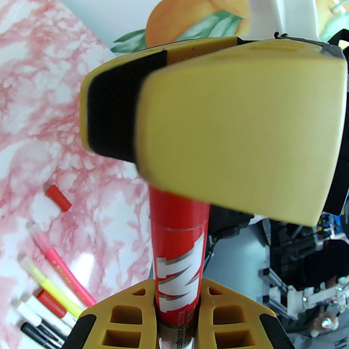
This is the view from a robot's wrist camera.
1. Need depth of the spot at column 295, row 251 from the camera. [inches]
113.2 in.
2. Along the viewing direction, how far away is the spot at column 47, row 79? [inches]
12.7 in.
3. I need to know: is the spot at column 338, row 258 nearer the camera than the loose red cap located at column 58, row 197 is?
No.
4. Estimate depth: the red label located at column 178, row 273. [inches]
2.2 in.
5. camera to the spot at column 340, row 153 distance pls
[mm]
75 mm.
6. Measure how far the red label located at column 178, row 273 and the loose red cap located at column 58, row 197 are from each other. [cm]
26.5 cm.
